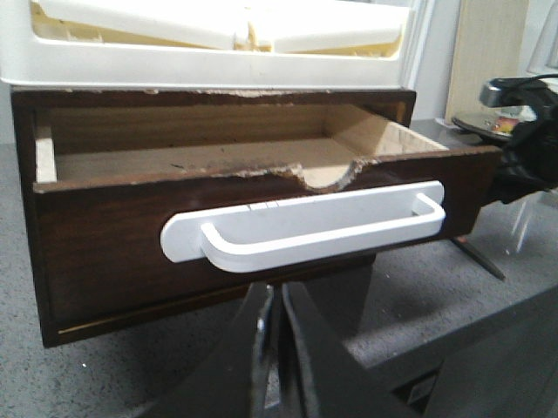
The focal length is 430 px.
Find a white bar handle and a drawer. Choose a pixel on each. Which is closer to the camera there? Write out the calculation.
White bar handle: at (305, 228), depth ≈ 26.1 cm
Drawer: at (114, 252), depth ≈ 22.6 cm
Compare the depths: 22.6 < 26.1
Answer: drawer
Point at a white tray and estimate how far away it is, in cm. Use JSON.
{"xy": [219, 44], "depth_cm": 32.4}
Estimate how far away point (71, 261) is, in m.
0.217
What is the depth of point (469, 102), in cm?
134.7
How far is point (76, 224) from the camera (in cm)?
21.0
